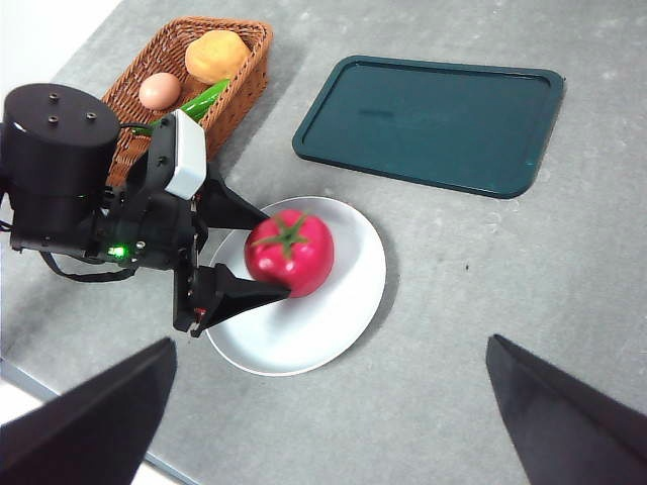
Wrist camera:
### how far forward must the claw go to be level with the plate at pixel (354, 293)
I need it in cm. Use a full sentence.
The forward offset of the plate at pixel (354, 293) from the gripper's fingertips along the gripper's axis is 26.9 cm.

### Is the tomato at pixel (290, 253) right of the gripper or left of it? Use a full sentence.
From the hand's current position, the tomato at pixel (290, 253) is to the left.

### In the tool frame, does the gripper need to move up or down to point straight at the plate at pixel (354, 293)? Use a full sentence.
For pointing at the plate at pixel (354, 293), the required vertical shift in the gripper's own frame is down.

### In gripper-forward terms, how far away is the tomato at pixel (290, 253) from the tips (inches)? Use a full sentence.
In the pointing direction, the distance still to close between the jaws and the tomato at pixel (290, 253) is 10.1 in.

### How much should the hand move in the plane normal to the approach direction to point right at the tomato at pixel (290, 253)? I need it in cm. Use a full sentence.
In the gripper frame, pointing the fingers straight at the tomato at pixel (290, 253) calls for a shift of 3.6 cm to the left and 7.9 cm down.

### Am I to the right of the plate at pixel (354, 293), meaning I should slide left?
no

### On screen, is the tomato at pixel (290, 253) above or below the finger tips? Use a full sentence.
The tomato at pixel (290, 253) appears above the finger tips in the image.

